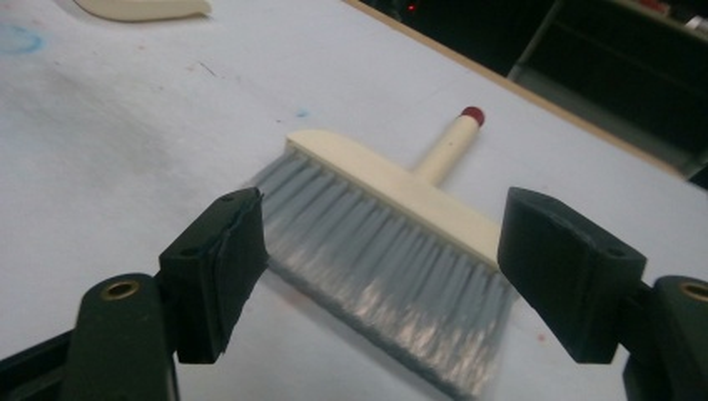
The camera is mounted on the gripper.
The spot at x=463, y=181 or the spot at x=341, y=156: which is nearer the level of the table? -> The spot at x=463, y=181
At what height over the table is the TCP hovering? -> About 74 millimeters
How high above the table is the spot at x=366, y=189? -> About 20 millimeters
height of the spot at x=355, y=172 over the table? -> About 23 millimeters
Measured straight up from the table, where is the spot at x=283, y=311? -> About 0 millimeters
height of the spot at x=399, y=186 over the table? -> About 24 millimeters
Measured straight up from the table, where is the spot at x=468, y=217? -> About 25 millimeters
